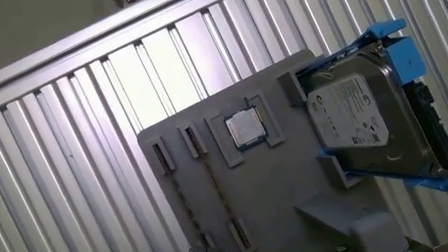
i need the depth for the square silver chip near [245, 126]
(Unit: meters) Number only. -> 0.360
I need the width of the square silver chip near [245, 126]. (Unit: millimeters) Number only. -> 33
